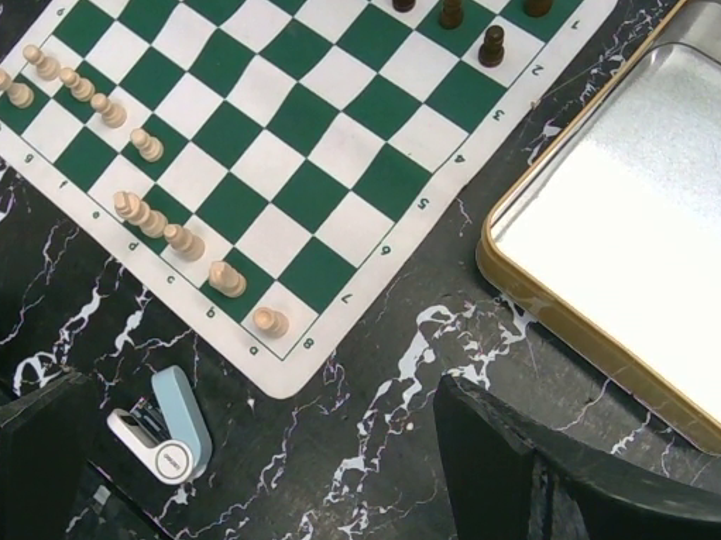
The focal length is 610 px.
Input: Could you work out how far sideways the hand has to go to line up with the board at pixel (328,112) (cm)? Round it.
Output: right: 3 centimeters
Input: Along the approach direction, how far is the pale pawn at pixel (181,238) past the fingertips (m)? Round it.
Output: 0.19 meters
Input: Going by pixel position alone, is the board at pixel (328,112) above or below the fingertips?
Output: above
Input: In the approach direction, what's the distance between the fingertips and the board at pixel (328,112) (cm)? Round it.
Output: 28 centimeters
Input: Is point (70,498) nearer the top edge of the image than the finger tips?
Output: no
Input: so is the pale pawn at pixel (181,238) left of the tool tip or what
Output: yes
